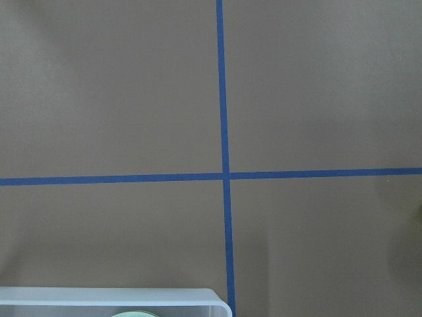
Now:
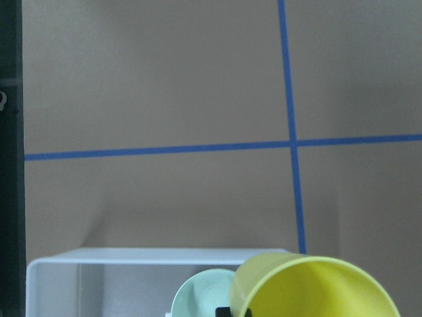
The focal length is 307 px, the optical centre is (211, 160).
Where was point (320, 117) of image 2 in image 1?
[253, 151]
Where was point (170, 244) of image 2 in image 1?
[89, 281]
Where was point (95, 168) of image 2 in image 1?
[15, 195]
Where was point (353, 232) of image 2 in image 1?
[284, 270]
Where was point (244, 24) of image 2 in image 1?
[181, 57]
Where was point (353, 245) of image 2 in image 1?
[284, 284]
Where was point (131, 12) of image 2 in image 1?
[69, 38]
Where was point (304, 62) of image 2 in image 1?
[239, 96]
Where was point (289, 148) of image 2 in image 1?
[221, 181]
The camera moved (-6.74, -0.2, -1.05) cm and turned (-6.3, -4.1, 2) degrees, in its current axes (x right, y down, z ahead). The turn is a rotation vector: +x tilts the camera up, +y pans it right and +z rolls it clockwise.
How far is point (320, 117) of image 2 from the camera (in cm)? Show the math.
Match in image 1: (253, 151)
Lens distortion: small
With the camera's turn undone = (253, 151) rotated by (6.3, 4.1, -2) degrees = (275, 115)
Disparity in x = 275 - 320 = -45 px
Pixels from centre = 275 - 211 = 64 px
Depth = (focal length · move right - pixels from centre · move ahead) / disparity = (307 · (-6.74) - 64 · (-1.05)) / (-45) = (-2069.18 - (-67.2)) / (-45) = -2001.98 / (-45) = 44.5 cm
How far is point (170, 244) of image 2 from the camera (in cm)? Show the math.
Match in image 1: (89, 281)
Lens distortion: small
With the camera's turn undone = (89, 281) rotated by (6.3, 4.1, -2) degrees = (121, 245)
Disparity in x = 121 - 170 = -49 px
Pixels from centre = 121 - 211 = -90 px
Depth = (focal length · move right - pixels from centre · move ahead) / disparity = (307 · (-6.74) - (-90) · (-1.05)) / (-49) = (-2069.18 - 94.5) / (-49) = -2163.68 / (-49) = 44.2 cm
